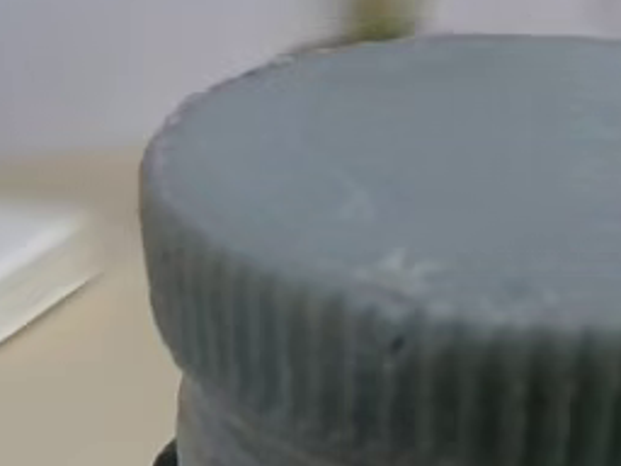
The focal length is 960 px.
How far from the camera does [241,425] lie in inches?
2.16

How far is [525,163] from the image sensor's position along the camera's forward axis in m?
0.059

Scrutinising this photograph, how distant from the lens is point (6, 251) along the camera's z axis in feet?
1.267

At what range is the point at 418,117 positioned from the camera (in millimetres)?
65

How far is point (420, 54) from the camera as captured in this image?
7.5 centimetres

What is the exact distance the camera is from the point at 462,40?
3.06 inches

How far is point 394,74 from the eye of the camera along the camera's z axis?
0.236ft

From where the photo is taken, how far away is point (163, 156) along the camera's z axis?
0.062 m

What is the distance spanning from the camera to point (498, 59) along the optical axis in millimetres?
74

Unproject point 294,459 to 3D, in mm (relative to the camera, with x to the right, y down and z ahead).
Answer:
(-1, 13, 53)
